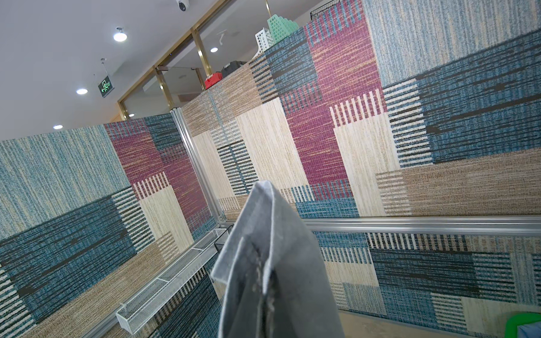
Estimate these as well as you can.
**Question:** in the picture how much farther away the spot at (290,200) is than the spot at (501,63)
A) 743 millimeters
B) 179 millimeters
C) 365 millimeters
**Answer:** C)

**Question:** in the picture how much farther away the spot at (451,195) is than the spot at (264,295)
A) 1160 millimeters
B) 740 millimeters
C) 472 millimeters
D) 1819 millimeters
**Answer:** C)

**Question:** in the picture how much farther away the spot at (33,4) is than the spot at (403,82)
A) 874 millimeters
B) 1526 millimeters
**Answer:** A)

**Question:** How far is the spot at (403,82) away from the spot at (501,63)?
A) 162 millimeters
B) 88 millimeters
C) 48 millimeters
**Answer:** A)

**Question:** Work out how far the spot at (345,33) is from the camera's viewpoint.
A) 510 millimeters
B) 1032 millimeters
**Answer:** A)

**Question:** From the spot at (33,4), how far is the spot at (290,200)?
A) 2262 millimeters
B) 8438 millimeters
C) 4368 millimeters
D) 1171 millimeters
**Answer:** A)

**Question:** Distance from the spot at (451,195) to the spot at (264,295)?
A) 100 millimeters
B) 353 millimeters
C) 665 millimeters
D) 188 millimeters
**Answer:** C)

